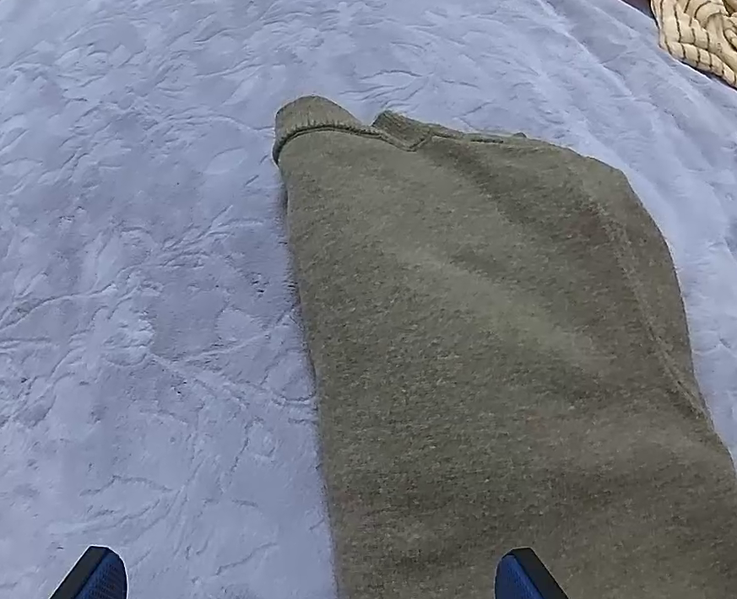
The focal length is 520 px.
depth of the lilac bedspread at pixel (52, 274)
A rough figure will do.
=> approximately 27 cm
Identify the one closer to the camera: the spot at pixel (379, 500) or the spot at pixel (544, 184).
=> the spot at pixel (379, 500)
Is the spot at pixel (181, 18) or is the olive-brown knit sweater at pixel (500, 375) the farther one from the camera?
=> the spot at pixel (181, 18)
